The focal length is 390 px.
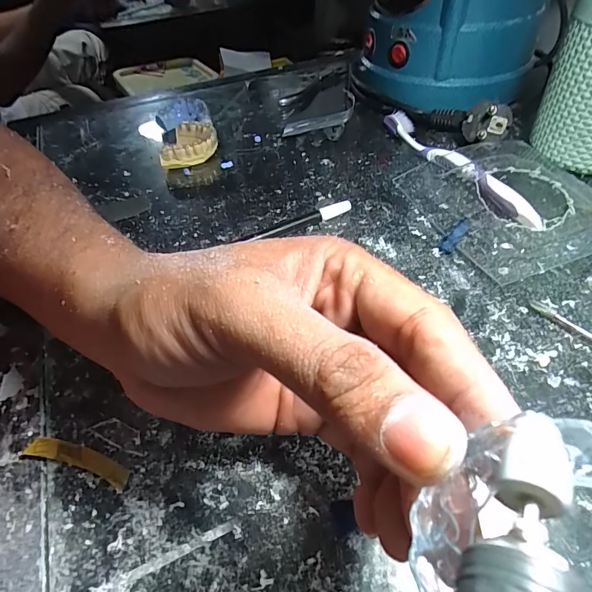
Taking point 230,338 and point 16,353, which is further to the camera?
point 16,353

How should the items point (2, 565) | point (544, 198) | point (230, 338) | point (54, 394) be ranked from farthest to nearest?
1. point (544, 198)
2. point (54, 394)
3. point (2, 565)
4. point (230, 338)

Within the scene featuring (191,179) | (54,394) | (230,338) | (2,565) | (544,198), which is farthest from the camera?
(191,179)

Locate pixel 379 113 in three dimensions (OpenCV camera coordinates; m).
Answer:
(0.083, -0.180, 0.387)

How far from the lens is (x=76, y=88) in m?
0.996

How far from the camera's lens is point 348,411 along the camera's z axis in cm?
8.7

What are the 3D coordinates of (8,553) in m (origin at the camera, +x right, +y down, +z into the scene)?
(-0.113, 0.101, 0.154)

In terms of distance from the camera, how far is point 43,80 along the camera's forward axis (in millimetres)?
967

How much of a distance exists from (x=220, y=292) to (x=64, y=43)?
3.937ft

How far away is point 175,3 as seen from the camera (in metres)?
0.842

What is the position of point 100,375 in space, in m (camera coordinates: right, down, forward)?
(-0.103, 0.042, 0.206)

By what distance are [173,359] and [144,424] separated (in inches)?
3.61

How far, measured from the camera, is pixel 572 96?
28.0 centimetres

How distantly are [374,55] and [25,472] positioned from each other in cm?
43.7

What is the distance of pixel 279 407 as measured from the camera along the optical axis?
0.489 ft

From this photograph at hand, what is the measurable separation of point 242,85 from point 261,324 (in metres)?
0.438

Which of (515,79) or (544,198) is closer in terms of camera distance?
(544,198)

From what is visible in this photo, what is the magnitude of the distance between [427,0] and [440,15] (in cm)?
1.6

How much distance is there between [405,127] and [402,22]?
0.090 metres

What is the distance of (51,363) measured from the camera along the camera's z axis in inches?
8.36

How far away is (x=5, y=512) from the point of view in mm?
164

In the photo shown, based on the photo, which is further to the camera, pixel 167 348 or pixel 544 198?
pixel 544 198

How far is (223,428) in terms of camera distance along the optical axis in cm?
15.1
